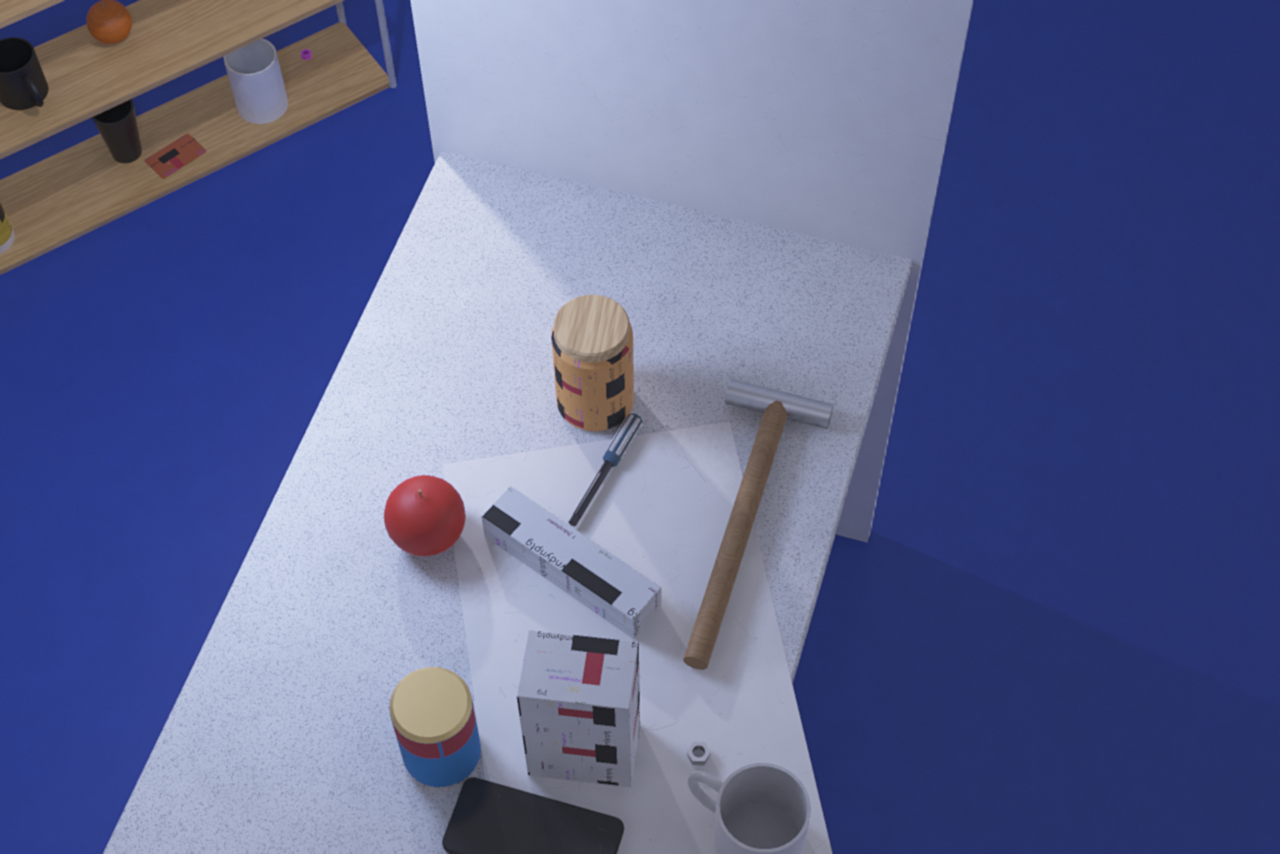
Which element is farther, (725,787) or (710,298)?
(710,298)

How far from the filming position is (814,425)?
6.355 ft

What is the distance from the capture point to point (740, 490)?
187.9 centimetres

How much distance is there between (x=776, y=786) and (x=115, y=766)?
3.603 feet

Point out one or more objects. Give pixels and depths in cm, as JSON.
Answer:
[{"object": "box", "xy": [572, 561], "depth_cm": 181.3}, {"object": "can", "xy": [435, 726], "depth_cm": 164.5}]

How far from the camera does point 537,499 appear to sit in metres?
1.900

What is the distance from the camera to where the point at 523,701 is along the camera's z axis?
5.242 ft

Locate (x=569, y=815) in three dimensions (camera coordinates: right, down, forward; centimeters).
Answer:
(-6.5, 35.6, 170.6)

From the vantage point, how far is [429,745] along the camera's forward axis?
164.5cm

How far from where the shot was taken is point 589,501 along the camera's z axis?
6.183 ft

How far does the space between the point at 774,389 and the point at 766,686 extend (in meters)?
0.331

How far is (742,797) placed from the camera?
169.8 centimetres

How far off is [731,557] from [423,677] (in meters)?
0.341

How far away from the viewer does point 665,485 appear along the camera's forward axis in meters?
1.908

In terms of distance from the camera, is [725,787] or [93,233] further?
[93,233]

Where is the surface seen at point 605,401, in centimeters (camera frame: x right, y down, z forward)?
(-3.5, -2.6, 189.5)

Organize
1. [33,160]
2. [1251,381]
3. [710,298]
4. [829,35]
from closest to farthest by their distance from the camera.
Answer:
[829,35], [710,298], [1251,381], [33,160]

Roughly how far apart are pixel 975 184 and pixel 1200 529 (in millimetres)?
678
